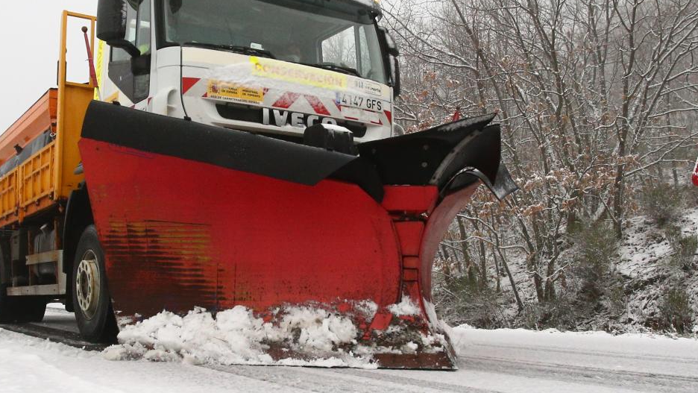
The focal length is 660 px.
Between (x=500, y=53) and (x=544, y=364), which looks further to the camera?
(x=500, y=53)

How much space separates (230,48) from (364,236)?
69.4 inches

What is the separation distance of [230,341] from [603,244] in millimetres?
6498

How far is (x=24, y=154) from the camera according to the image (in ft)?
26.3

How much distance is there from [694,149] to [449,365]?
1106cm

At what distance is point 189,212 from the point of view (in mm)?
4364

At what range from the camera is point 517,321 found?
9496mm

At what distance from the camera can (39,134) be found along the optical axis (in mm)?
7476

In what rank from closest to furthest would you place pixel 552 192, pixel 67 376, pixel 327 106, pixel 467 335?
1. pixel 67 376
2. pixel 327 106
3. pixel 467 335
4. pixel 552 192

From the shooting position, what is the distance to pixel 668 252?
895 cm

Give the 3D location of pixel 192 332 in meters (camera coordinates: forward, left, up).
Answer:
(4.20, 1.02, -0.89)

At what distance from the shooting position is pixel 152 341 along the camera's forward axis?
423cm

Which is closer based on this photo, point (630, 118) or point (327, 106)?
point (327, 106)

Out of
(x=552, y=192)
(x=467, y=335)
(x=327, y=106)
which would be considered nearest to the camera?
(x=327, y=106)

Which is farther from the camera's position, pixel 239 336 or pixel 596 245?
pixel 596 245

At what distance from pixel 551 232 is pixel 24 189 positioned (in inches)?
270

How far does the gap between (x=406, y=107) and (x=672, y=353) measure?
6059mm

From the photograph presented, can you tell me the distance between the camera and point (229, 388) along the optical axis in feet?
10.3

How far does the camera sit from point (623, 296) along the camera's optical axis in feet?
28.5

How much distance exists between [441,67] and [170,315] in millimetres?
7752

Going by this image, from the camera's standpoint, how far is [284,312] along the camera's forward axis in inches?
169

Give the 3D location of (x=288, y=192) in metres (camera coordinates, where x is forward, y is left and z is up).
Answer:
(4.33, 0.40, 0.03)

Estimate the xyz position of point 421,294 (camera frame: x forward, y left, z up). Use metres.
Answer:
(4.44, -0.49, -0.67)
